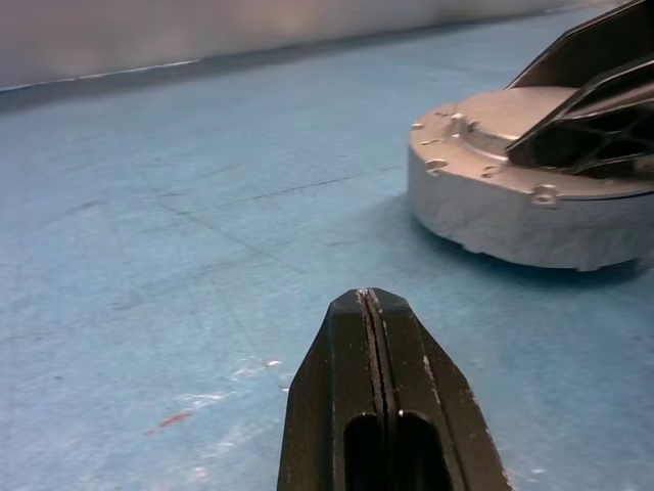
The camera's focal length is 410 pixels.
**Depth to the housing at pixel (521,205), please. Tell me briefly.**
0.118 meters.

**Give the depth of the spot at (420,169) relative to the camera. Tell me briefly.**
Estimated at 0.142 meters.

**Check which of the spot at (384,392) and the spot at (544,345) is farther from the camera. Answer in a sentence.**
The spot at (544,345) is further away.

